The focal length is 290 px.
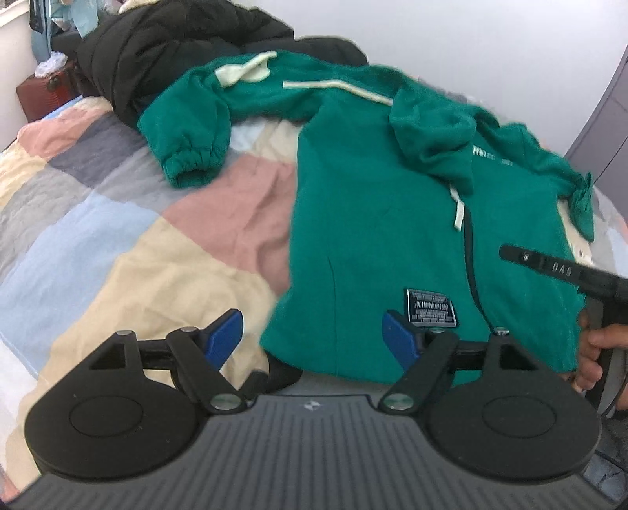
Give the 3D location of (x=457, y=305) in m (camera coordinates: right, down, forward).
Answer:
(0.168, 0.065, 0.315)

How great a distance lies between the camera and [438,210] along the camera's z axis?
400 mm

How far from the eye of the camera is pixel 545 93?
1152 mm

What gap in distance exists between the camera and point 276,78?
1.669 ft

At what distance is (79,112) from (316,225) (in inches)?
24.19

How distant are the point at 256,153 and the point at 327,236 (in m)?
0.214

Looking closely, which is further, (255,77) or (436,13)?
(436,13)

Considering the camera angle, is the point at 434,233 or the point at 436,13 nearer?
the point at 434,233

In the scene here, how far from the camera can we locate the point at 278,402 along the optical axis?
0.201ft

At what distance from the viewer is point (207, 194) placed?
1.221 ft

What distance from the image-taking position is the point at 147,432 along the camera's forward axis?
45mm

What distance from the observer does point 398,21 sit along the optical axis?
120.5cm

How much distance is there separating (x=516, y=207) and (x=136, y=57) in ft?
2.348

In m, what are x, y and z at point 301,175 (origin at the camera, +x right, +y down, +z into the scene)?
(-0.016, -0.093, 0.357)

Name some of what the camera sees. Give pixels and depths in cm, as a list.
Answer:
- patchwork quilt (118, 235): 30.8 cm
- green zip-up hoodie (377, 220): 36.0 cm
- black puffer jacket (177, 43): 39.7 cm
- black label (431, 308): 30.5 cm

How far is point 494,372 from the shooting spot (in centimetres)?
6.4

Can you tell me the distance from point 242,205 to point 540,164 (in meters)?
0.660

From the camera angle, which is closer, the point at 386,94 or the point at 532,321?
the point at 532,321
